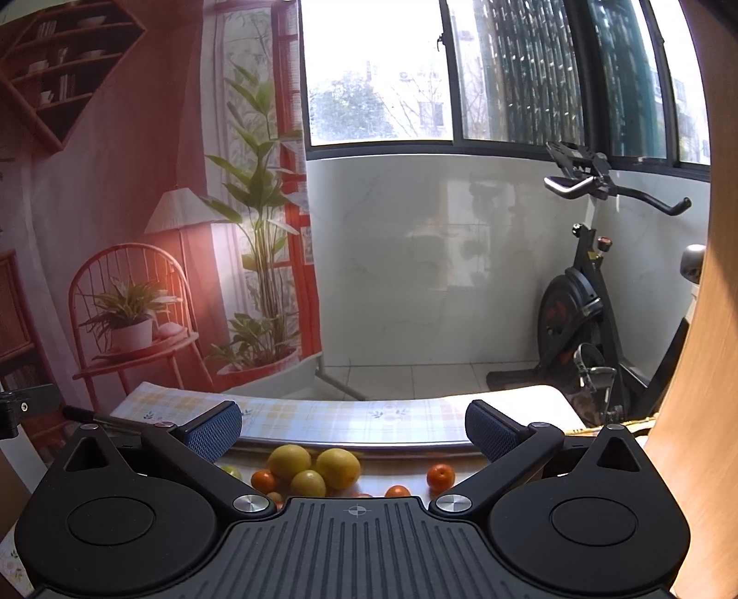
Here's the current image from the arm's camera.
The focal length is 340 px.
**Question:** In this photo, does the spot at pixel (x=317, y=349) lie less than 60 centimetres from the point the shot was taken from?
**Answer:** nope

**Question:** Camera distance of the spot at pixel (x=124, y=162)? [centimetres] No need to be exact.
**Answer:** about 76 centimetres

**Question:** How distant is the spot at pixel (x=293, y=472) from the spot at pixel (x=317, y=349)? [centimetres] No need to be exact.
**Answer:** about 100 centimetres

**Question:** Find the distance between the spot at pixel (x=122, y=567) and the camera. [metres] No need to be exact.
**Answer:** about 0.03 metres

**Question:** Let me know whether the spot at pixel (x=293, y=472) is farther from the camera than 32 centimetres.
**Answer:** yep

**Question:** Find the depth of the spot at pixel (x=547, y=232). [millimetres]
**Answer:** about 1356 millimetres

